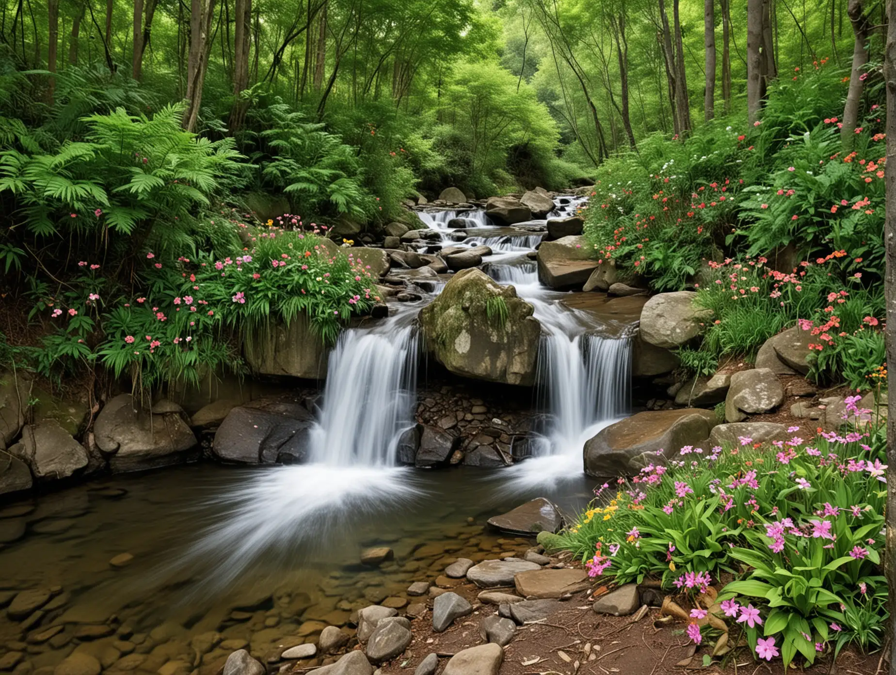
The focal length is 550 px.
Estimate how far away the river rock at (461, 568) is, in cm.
386.4
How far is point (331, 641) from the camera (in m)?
3.256
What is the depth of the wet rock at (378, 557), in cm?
426.6
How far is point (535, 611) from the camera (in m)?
2.812
